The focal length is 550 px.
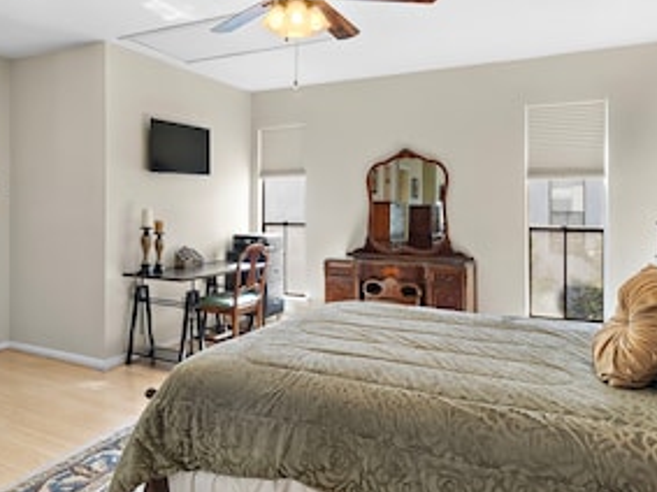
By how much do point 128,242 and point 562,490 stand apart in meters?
3.70

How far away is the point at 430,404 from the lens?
5.53 feet

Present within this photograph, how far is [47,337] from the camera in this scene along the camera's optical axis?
4.48 m

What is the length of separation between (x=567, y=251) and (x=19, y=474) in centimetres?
422

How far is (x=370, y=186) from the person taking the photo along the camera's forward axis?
5297 millimetres

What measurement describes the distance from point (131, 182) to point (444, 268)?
8.96ft

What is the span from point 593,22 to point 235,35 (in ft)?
8.26

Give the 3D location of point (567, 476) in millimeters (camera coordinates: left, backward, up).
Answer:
(-609, -1495, -582)

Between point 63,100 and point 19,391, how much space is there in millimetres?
2201

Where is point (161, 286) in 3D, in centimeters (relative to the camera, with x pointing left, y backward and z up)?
(144, -467, -32)

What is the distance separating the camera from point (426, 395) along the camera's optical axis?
1.72 m

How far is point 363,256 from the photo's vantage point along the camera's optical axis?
5132 millimetres

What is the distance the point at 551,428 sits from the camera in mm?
1550

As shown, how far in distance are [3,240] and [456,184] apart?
3.97 metres

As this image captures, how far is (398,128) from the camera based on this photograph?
5179mm

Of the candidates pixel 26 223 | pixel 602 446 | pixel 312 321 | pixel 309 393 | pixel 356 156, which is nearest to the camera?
pixel 602 446

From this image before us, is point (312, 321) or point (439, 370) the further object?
point (312, 321)

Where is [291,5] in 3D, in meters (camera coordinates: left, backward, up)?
(0.18, -2.46, 1.14)

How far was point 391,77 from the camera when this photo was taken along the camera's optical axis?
515 cm

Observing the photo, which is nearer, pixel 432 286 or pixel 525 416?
pixel 525 416

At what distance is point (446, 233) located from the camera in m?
5.07

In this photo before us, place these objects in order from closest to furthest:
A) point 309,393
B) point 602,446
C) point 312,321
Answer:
point 602,446
point 309,393
point 312,321

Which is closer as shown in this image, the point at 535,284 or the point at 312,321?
the point at 312,321
